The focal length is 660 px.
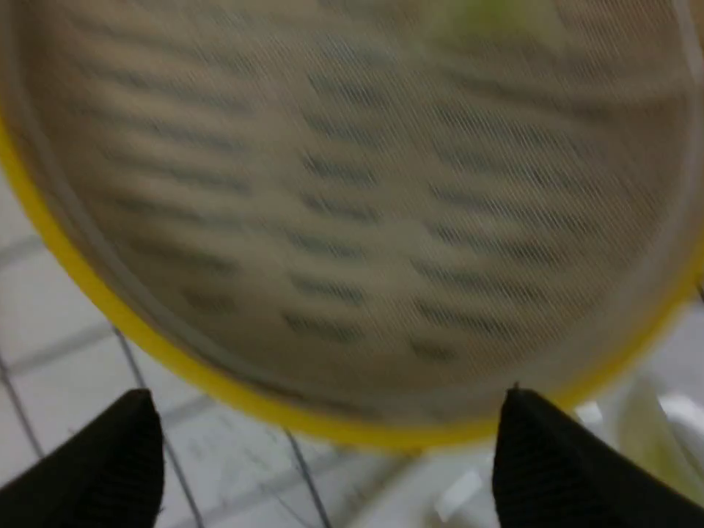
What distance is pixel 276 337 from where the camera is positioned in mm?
233

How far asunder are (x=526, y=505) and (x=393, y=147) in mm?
159

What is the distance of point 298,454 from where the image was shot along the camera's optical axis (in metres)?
0.265

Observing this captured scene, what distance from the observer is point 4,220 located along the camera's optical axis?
10.00 inches

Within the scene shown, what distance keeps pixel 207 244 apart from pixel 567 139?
13.7cm

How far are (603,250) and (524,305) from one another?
0.115 feet

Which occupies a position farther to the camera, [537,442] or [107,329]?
[107,329]

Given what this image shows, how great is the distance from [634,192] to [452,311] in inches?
3.12

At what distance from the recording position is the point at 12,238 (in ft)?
0.834

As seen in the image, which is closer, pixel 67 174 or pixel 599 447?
pixel 599 447

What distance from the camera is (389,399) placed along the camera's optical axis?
9.24 inches

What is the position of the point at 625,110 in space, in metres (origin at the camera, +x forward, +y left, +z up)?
(0.251, -0.100, 0.056)

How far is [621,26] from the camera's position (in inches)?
9.96

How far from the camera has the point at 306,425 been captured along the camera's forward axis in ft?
0.679

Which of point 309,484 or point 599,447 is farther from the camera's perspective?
point 309,484

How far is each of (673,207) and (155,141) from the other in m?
0.184

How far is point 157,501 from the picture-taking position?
11.0 centimetres

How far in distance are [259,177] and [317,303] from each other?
4.9 cm

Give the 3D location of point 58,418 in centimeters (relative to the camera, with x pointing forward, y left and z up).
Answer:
(25.4, 11.5, -6.0)

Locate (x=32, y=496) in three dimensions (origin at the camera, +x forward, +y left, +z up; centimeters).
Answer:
(7.9, 3.9, -2.8)

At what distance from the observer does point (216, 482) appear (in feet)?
0.853
